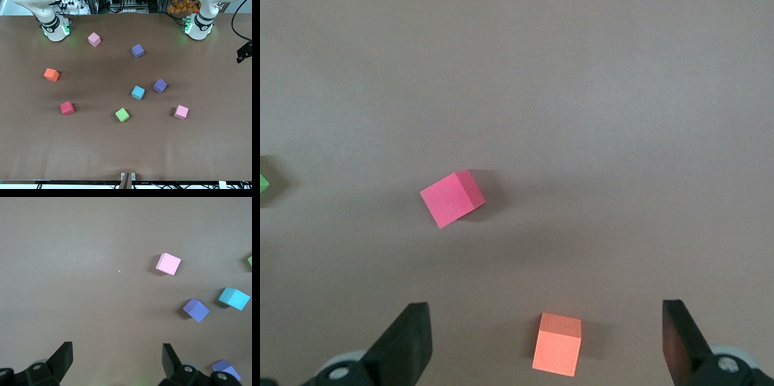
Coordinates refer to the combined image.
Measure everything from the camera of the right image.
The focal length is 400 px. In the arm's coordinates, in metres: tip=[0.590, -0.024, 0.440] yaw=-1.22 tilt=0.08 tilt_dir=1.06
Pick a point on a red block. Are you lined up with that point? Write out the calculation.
Red block: pixel (452, 198)
Spot straight below the gripper: (580, 186)
Gap right in the picture ~ -0.173 m
Gap up in the picture ~ -0.008 m
Picture right, in the arm's axes = (cos(yaw), sin(yaw)) = (cos(-1.22), sin(-1.22)) = (0.344, -0.939)
Picture up, in the arm's axes = (-sin(yaw), cos(yaw)) = (0.939, 0.344)
Move = gap right * picture right + gap up * picture up = -0.173 * (0.344, -0.939) + (-0.008) * (0.939, 0.344) = (-0.067, 0.160) m
New position = tip + move = (0.590, -0.024) + (-0.067, 0.160) = (0.523, 0.136) m
Length of the move = sqrt((-0.067)**2 + 0.160**2) = 0.173 m
Lined up (within 0.02 m)? 0.173 >= 0.02, so no
